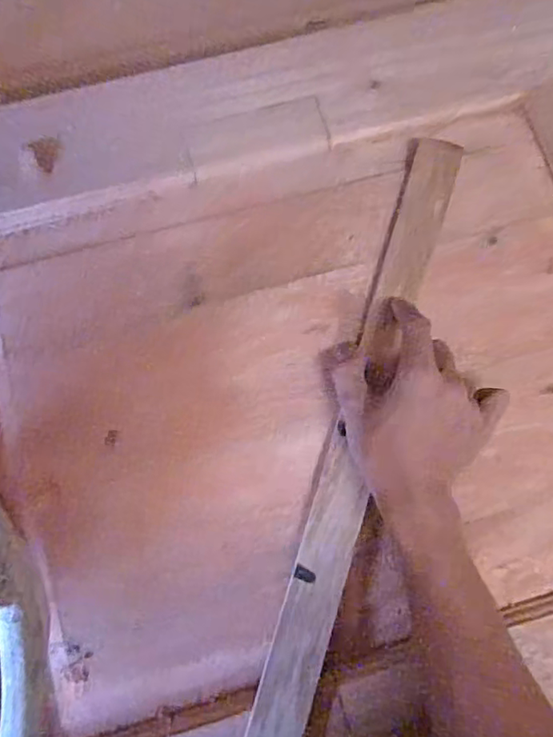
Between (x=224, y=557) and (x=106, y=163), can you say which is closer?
(x=224, y=557)

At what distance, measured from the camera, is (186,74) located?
20.11 inches

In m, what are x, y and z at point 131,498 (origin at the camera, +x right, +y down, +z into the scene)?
(-0.108, 0.098, 0.440)

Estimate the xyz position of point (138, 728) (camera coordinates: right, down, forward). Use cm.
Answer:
(-9.6, 24.8, 40.0)

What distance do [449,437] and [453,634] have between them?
0.127m

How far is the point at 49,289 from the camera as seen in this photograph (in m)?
0.475

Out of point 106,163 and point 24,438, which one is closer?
point 24,438

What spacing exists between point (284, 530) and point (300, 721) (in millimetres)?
124

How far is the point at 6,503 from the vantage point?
42.6 cm

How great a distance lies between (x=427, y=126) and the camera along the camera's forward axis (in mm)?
506

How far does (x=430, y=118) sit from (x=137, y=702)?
51.0cm

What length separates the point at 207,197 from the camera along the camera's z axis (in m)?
0.493

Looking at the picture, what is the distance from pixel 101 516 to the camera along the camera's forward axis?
43.4 cm

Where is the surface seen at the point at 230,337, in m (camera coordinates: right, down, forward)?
(-0.037, -0.024, 0.468)

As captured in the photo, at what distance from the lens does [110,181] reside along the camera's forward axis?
0.493m

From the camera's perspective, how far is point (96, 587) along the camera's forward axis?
422 millimetres

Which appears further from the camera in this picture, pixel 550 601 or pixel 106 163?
pixel 106 163

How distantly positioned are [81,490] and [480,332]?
32.5 centimetres

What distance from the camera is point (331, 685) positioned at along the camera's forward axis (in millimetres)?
403

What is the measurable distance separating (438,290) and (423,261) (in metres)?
0.027

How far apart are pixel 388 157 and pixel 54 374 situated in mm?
323
